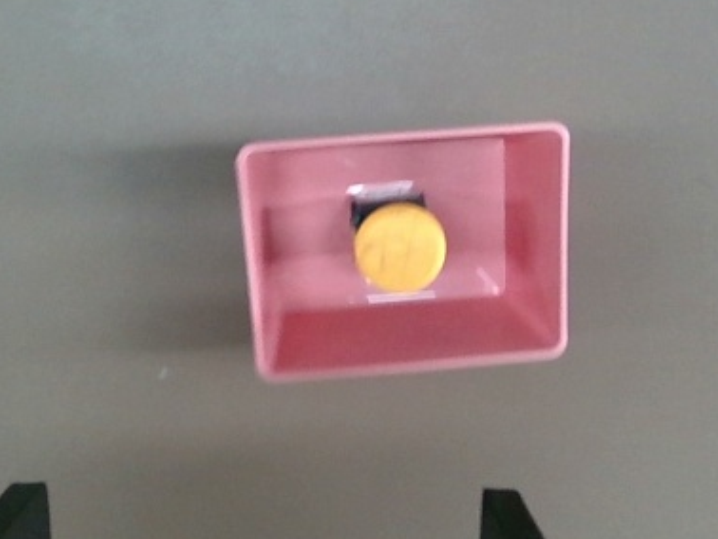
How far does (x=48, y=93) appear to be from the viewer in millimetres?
359

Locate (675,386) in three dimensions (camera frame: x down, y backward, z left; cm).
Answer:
(6.8, -43.9, -18.3)

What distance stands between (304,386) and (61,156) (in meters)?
0.180

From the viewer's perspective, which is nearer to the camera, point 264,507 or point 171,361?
point 171,361

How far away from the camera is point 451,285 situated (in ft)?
1.345

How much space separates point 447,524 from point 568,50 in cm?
28.0

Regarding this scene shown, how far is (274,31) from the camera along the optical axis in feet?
1.193

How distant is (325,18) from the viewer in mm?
365

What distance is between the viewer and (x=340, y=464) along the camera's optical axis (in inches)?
16.94

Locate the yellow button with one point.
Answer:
[396, 247]

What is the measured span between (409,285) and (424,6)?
0.487 feet

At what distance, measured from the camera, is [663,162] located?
1.322 ft

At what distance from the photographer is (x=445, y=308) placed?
403mm

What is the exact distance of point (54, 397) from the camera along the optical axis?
40.1 cm

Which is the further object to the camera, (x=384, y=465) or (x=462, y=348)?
(x=384, y=465)

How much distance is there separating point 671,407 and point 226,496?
10.43 inches

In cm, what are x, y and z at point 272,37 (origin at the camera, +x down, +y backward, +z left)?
(-11.7, -36.4, 4.4)

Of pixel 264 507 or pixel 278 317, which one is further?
pixel 264 507
